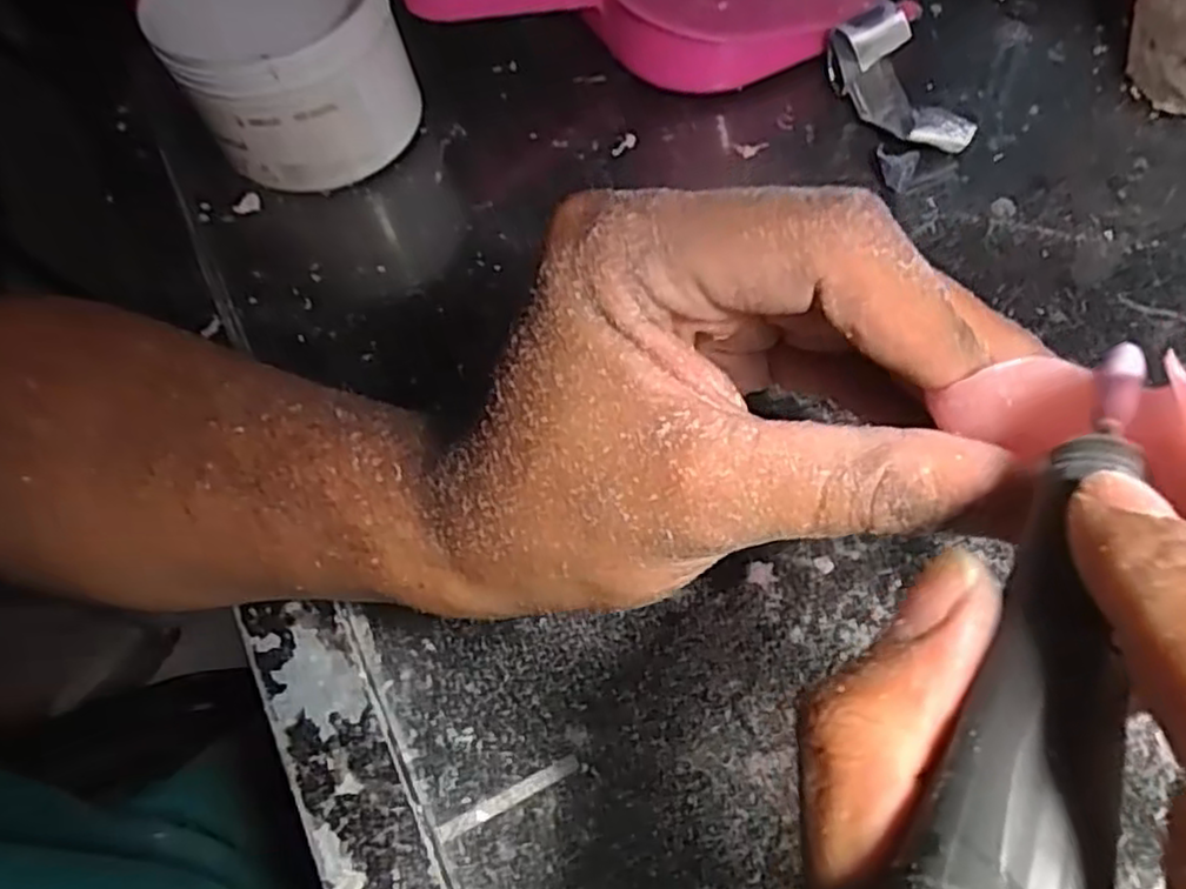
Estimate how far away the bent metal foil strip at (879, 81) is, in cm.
35.7
